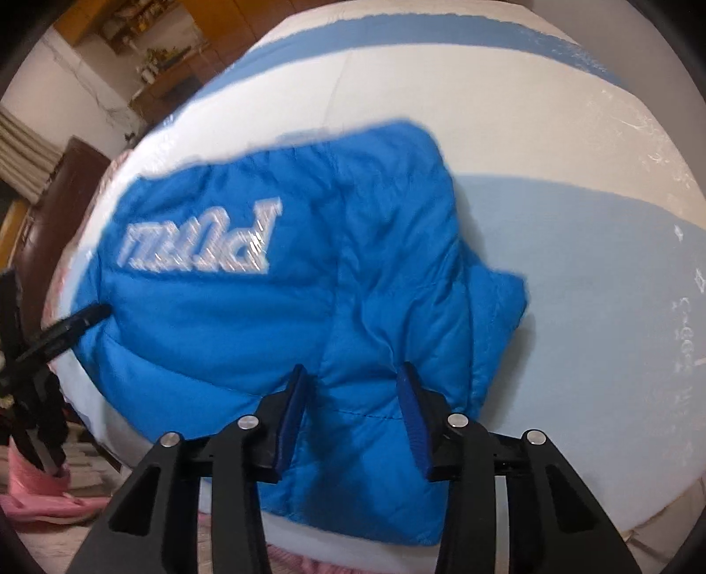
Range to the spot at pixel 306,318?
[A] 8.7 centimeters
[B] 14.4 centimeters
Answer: [B]
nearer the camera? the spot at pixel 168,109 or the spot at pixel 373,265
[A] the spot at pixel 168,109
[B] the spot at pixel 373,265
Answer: [B]
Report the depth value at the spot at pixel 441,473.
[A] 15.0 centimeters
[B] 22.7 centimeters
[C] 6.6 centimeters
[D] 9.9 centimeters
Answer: [C]
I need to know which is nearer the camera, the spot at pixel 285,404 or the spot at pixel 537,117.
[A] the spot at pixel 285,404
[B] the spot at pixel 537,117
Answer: [A]
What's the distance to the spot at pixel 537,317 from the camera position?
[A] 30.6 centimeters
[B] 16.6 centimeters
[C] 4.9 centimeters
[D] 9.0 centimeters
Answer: [B]
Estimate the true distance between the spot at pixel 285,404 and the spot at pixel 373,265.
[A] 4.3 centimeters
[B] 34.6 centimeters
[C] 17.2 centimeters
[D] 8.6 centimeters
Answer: [D]
